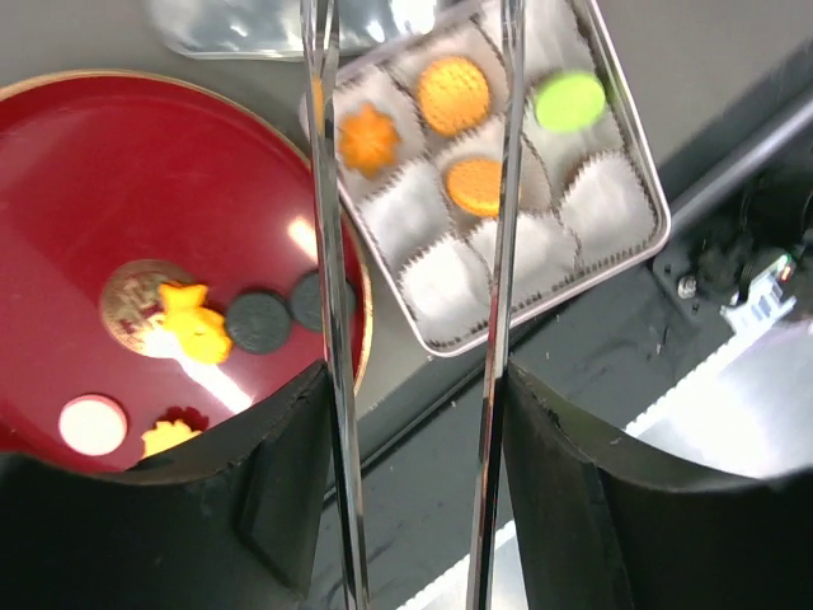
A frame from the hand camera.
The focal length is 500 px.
Input: Which half of the picture would contain the round green cookie, right or left, after a flip that keeps the left and right edges where they are?
Output: Right.
Input: Which half of the photo would a careless crop have to discard to lose the part of the plate near column 142, row 181, left or right?
Output: Left.
Input: If you pull the plate near column 142, row 181 toward the centre of the photo, on which side of it are you, left or right?
Output: Right.
Input: Tapping the round green cookie on its left edge sends it which way, away from the centre or toward the centre of the image?
Output: Away from the centre.
